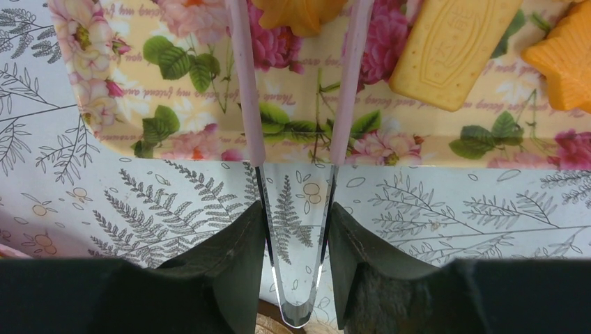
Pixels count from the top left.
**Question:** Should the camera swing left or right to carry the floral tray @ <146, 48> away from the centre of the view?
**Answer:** right

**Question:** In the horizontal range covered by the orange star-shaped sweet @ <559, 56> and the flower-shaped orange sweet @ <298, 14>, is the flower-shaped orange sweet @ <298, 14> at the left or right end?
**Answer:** left

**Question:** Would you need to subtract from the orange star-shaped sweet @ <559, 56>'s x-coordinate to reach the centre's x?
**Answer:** yes

